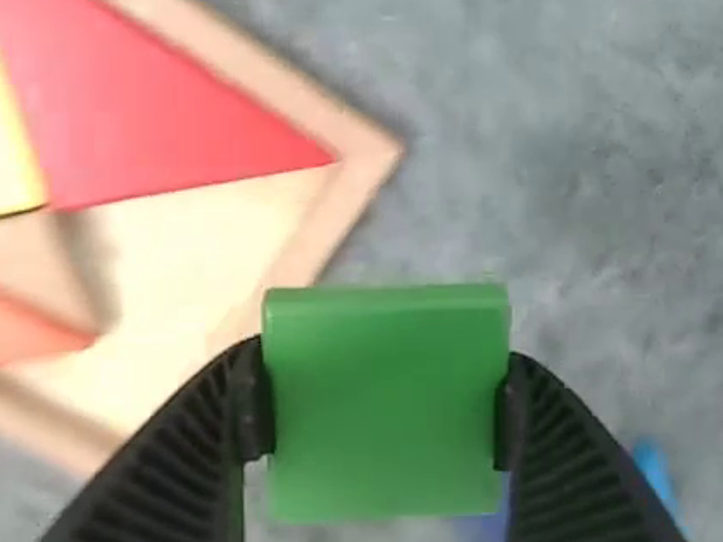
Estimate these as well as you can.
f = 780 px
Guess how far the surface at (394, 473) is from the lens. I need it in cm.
12.9 centimetres

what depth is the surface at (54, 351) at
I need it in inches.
8.0 inches

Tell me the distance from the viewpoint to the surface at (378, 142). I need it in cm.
18.6 centimetres

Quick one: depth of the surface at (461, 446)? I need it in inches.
5.0 inches

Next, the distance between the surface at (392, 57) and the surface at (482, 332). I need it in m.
0.092 metres

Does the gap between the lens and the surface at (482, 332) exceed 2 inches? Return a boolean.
True

